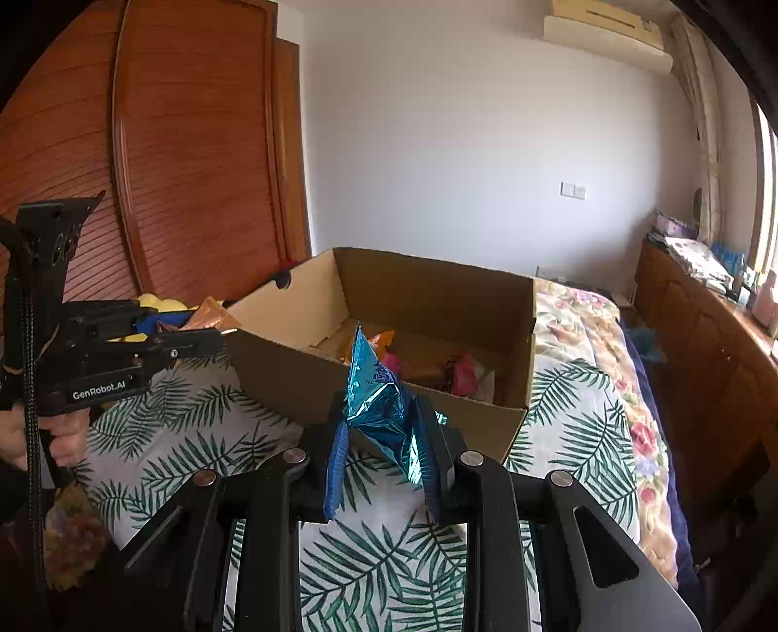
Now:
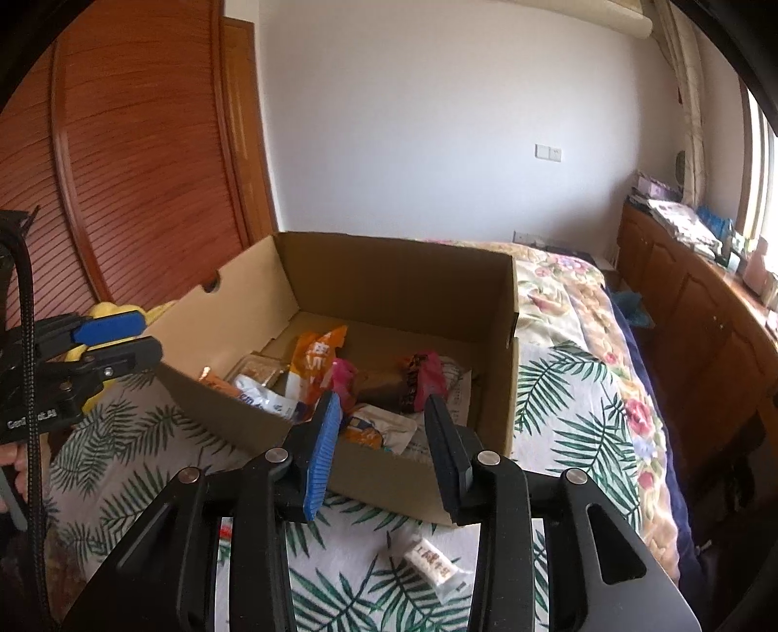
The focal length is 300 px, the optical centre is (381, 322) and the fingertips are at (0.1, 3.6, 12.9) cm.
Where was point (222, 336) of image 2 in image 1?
[286, 330]
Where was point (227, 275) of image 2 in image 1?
[295, 278]
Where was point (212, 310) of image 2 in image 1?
[282, 305]
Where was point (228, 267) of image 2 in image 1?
[297, 270]
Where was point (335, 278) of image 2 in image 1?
[385, 290]
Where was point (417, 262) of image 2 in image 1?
[456, 282]
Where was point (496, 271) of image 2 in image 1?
[519, 290]
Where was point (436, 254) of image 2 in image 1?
[471, 275]
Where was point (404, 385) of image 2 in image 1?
[442, 377]
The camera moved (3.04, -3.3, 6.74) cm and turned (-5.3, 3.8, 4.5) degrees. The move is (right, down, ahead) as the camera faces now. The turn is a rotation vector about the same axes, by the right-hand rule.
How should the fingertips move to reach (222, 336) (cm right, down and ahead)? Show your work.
Same point in image 1: (286, 330)
Lens distortion: too large to triangulate
Depth by eye ≈ 30.7 cm
Right of the camera ≈ -18.0 cm
Down from the camera ≈ 1.5 cm
Offset = (right, down, depth) - fingertips = (-18.0, 1.5, 30.7) - (0.1, 3.6, 12.9) = (-18.1, -2.1, 17.8) cm
Would the fingertips close on that exact spot? no
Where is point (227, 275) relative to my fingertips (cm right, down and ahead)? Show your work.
Same point in image 1: (295, 278)
Lens distortion: too large to triangulate
Depth by eye ≈ 30.7 cm
Right of the camera ≈ -17.5 cm
Down from the camera ≈ -5.3 cm
Offset = (right, down, depth) - fingertips = (-17.5, -5.3, 30.7) - (0.1, 3.6, 12.9) = (-17.6, -8.9, 17.8) cm
Would the fingertips close on that exact spot? no
